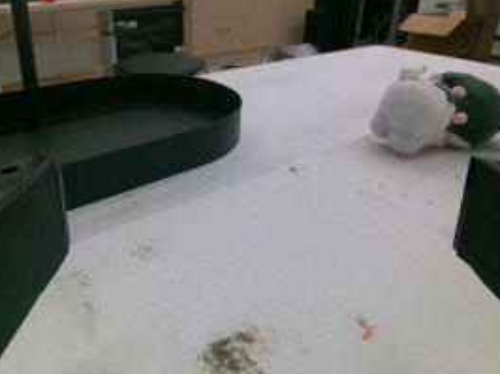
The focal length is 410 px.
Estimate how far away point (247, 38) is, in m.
3.24
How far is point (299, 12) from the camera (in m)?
3.43
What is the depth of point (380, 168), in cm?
29.5
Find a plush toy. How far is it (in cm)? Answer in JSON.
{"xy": [444, 109], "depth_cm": 29.1}
